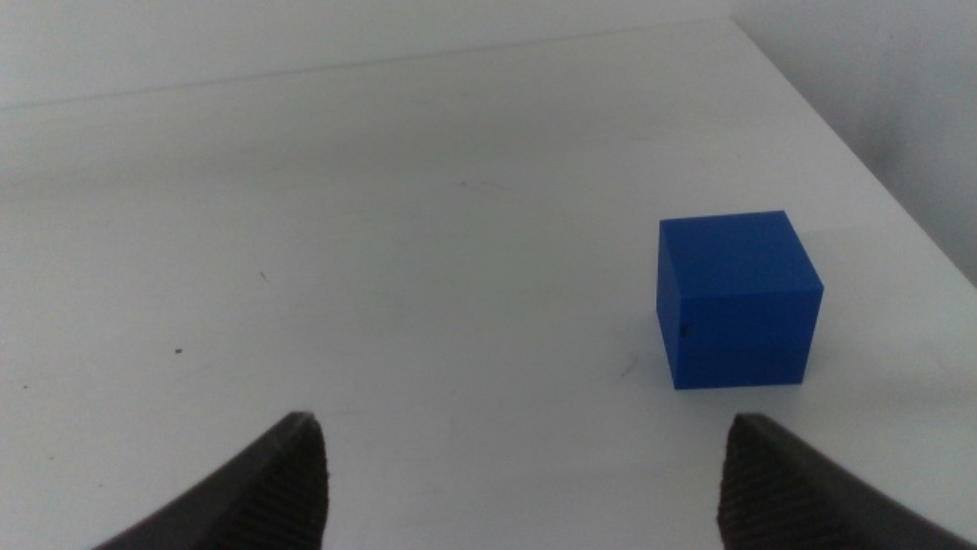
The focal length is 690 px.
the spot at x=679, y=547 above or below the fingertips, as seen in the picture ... below
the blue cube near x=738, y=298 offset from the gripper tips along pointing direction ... 13.6 cm
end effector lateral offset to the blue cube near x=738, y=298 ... 8.5 cm right
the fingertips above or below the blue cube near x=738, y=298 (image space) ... below
